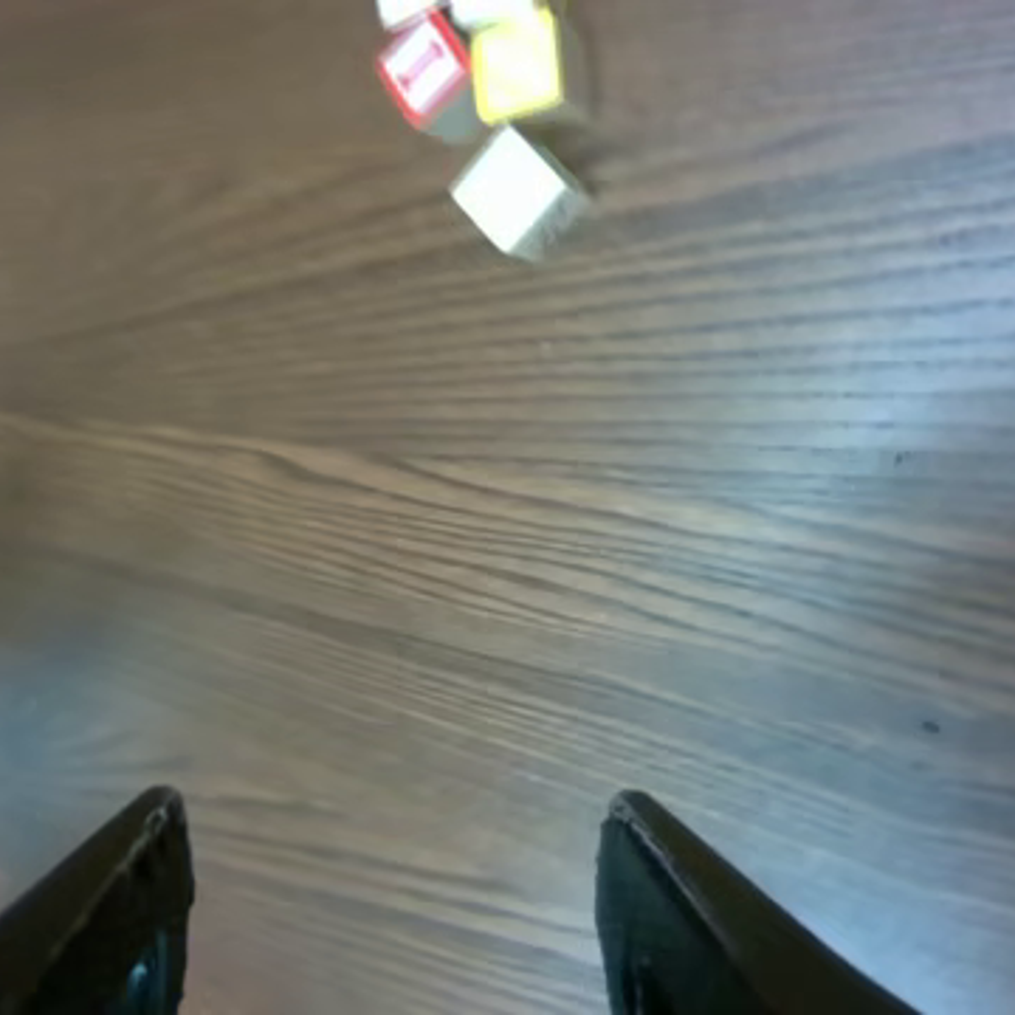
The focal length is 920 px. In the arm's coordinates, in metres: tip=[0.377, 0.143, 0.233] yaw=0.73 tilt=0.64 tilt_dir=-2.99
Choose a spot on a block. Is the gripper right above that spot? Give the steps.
Block: at (520, 195)
Spot straight below the gripper: (785, 553)
Error right in the picture ≈ -0.083 m
Error up in the picture ≈ 0.117 m
Picture right, in the arm's axes = (cos(yaw), sin(yaw)) = (cos(0.73), sin(0.73)) = (0.745, 0.667)
Picture up, in the arm's axes = (-sin(yaw), cos(yaw)) = (-0.667, 0.745)
Move = error right · picture right + error up · picture up = -0.083 · (0.745, 0.667) + 0.117 · (-0.667, 0.745) = (-0.140, 0.032) m
Goal = tip + move = (0.377, 0.143) + (-0.140, 0.032) = (0.237, 0.175) m
Distance to move = √((-0.140)² + 0.032²) = 0.144 m
Lined up (within 0.02 m)? 0.144 ≥ 0.02, so no
